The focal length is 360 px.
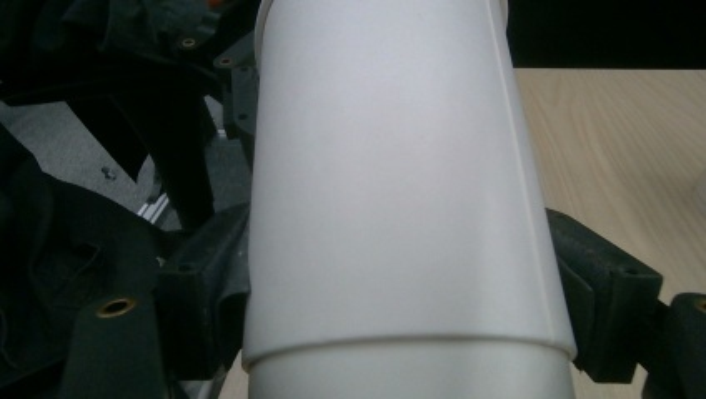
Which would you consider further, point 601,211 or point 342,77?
point 601,211

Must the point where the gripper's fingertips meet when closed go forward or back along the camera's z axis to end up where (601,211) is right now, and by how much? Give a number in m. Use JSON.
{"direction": "forward", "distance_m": 0.161}

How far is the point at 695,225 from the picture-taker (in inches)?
10.23

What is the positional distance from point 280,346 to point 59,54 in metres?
0.381

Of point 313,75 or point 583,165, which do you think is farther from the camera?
point 583,165

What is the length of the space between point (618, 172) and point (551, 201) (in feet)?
0.239

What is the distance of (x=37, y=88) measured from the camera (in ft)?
1.110

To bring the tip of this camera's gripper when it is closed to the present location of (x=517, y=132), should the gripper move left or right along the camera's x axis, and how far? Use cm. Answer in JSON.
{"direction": "right", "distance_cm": 2.5}

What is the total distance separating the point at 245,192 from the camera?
4.234 feet

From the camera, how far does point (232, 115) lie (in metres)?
0.121

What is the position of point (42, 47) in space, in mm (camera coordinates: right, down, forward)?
(-263, -129, 305)

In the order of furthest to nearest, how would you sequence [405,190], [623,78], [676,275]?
[623,78], [676,275], [405,190]

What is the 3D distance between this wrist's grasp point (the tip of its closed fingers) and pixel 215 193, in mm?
1281

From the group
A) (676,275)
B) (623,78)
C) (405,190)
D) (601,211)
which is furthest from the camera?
(623,78)

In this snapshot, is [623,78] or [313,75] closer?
[313,75]

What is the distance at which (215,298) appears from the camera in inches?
2.57

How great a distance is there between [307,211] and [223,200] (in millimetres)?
1285

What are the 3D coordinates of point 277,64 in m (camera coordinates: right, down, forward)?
(-0.016, -0.030, 0.079)

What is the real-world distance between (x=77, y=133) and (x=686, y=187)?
1925mm

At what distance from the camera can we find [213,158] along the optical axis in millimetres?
1432

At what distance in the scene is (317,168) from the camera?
6.4cm

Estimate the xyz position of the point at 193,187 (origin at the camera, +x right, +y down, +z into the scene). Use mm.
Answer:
(-220, -17, 502)

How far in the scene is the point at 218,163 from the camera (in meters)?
1.409

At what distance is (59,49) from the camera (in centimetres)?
30.7

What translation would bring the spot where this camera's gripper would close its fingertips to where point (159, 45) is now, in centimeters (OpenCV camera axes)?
(-15.8, -12.5, 16.5)

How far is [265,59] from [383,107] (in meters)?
0.036

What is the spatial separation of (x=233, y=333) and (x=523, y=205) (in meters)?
0.060
